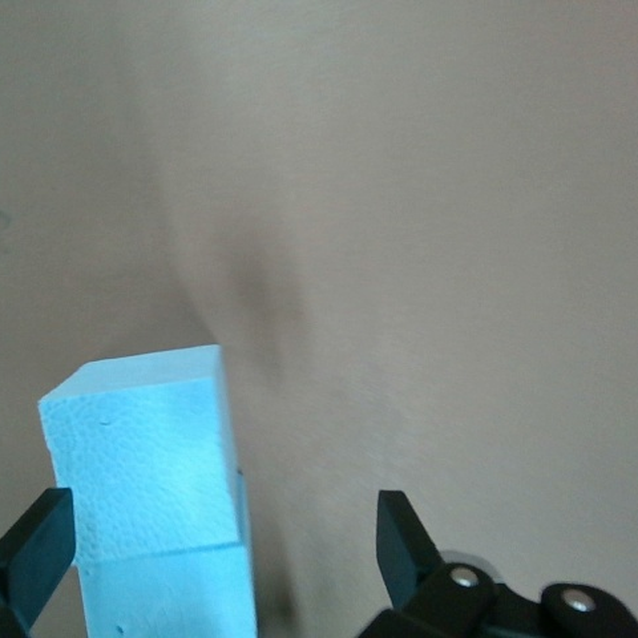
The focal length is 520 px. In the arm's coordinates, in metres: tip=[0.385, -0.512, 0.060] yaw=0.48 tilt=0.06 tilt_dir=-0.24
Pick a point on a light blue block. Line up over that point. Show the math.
Light blue block: pixel (137, 425)
Where the gripper would land: (226, 500)
Offset right in the image ≈ -0.029 m
Offset up in the image ≈ 0.027 m
Image right, in the arm's axes = (cos(yaw), sin(yaw)) = (cos(0.48), sin(0.48)) = (0.887, 0.462)
Image up, in the arm's axes = (-sin(yaw), cos(yaw)) = (-0.462, 0.887)
Move = offset right * image right + offset up * image up = -0.029 * (0.887, 0.462) + 0.027 * (-0.462, 0.887) = (-0.038, 0.011) m
Goal = tip + move = (0.385, -0.512) + (-0.038, 0.011) = (0.347, -0.501) m
Length of the move = sqrt((-0.038)^2 + 0.011^2) = 0.040 m
Lined up before the move (within 0.02 m)? 0.040 >= 0.02, so no
